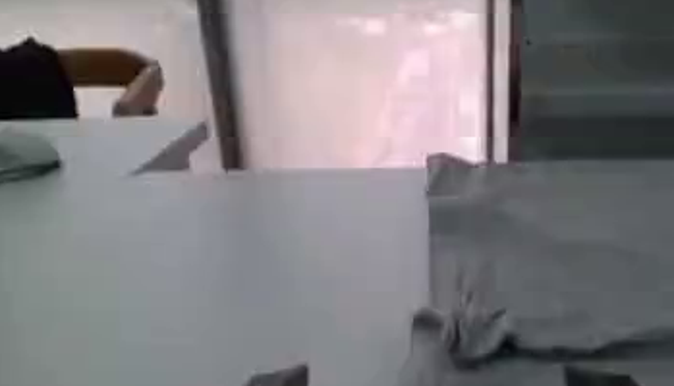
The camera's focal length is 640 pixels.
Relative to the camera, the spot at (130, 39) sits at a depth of 1.77 m.
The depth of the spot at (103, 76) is 1.62 m.
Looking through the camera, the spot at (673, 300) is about 0.30 m away.
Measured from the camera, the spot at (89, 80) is 1.64 m away.
